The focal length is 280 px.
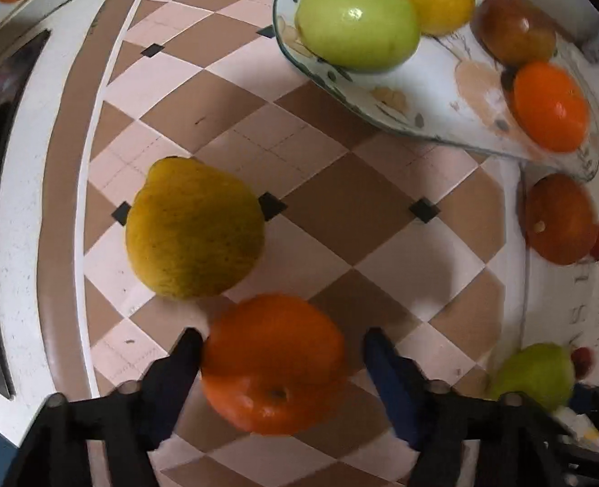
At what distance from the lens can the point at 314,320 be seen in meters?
0.102

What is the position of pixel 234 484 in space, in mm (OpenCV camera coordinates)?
(-42, 168, 135)

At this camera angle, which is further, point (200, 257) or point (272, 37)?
point (272, 37)

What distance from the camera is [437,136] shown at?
0.414ft

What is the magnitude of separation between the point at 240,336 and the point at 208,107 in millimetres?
127

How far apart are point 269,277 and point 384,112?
0.343ft

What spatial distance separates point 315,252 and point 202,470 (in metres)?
0.168

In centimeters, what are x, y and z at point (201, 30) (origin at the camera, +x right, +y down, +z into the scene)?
(-6.5, -15.2, 14.4)

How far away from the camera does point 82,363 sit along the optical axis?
0.136 m

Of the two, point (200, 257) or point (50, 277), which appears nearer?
point (200, 257)

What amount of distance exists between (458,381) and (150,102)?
0.866 feet

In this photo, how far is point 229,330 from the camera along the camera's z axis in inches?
3.85

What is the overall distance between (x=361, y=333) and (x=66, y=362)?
8.09 inches

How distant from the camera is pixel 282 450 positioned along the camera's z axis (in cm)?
13.7

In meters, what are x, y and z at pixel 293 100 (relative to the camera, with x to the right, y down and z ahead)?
(-0.002, -0.081, 0.143)

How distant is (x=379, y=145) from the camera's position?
14.3cm

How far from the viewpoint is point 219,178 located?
107 mm

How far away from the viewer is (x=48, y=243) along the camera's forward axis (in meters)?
0.138

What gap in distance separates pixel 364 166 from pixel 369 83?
0.166 ft

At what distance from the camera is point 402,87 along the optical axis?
5.39 inches
